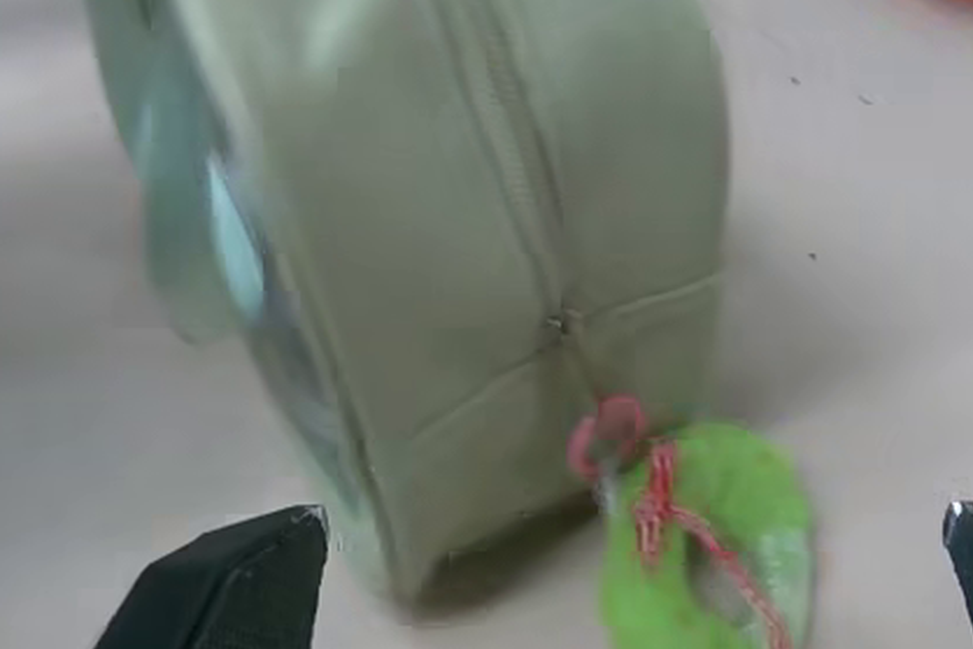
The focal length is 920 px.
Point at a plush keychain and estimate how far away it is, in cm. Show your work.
Location: (708, 510)
Endpoints: (602, 581), (807, 540)
Size in pixels = √((807 - 602)² + (581 - 540)²) = 209 px
True size ≈ 5.3 cm
Depth = focal length × true size / size in pixels = 920 × 5.3 / 209 = 23.3 cm
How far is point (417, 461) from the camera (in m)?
0.20
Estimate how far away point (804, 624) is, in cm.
21.6
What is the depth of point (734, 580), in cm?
22.7
